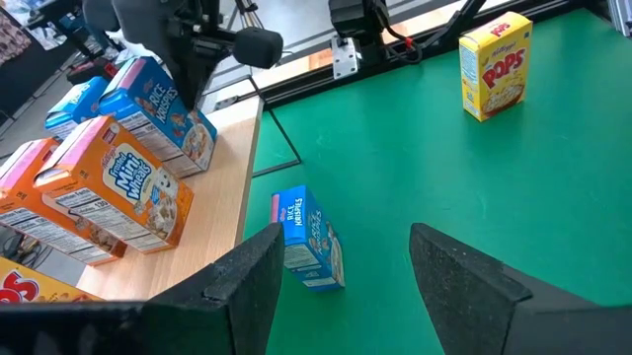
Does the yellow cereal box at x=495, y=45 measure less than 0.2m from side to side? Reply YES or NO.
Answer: YES
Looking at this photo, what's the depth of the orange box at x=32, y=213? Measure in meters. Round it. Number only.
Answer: 0.27
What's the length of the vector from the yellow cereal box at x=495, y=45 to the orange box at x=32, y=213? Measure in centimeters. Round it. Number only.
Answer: 52
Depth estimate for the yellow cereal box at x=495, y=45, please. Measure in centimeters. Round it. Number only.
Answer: 39
